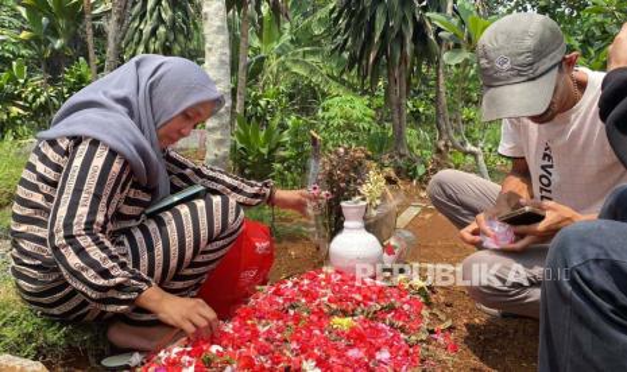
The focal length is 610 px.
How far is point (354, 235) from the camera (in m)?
2.961
